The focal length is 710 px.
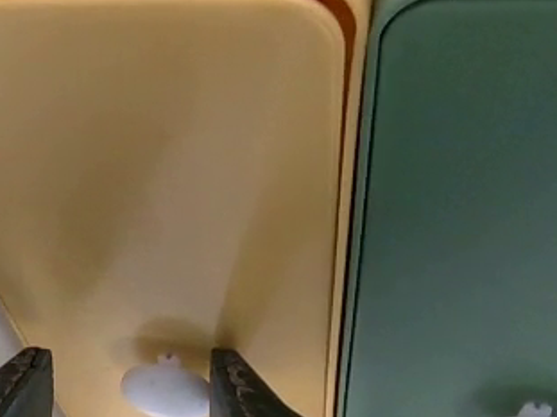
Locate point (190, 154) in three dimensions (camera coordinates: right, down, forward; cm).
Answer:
(-1.2, -0.8, 10.0)

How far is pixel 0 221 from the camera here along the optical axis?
118 mm

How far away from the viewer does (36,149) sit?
0.103m

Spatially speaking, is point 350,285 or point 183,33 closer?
point 183,33

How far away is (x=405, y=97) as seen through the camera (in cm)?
9.1

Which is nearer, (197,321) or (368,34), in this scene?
(368,34)

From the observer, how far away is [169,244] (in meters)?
0.116

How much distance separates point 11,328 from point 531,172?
11.6cm

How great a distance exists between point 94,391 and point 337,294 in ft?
0.247

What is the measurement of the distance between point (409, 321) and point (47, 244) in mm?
65

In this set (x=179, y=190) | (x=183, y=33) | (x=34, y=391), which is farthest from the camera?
(x=34, y=391)

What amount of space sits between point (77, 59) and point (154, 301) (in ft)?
0.178

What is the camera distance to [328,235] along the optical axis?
10.9 cm

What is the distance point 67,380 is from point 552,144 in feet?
0.389

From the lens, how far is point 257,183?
0.336 feet

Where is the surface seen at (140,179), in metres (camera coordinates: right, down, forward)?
(-0.021, -0.004, 0.105)

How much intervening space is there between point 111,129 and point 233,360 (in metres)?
0.053

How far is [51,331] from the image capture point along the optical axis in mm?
145

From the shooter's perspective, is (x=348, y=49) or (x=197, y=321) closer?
(x=348, y=49)

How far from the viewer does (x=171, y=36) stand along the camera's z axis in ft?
0.281

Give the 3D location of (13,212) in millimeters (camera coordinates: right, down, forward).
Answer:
(-45, 0, 115)

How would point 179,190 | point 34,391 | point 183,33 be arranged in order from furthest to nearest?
point 34,391 > point 179,190 > point 183,33

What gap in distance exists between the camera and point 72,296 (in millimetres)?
133
